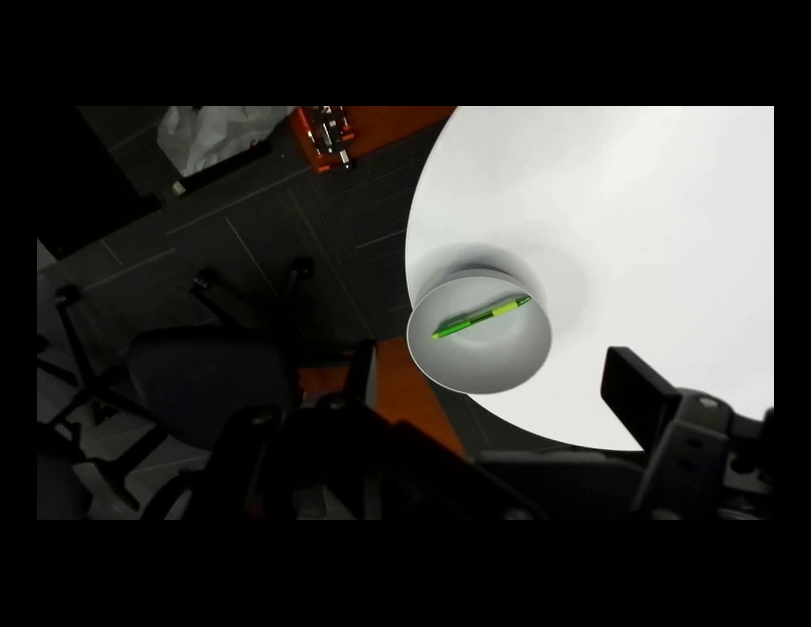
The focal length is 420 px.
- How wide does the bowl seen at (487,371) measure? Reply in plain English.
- That'd be about 0.167 metres.
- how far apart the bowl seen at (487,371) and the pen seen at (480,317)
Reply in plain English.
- 0.072 metres
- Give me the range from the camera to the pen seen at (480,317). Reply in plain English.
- Around 0.529 metres.
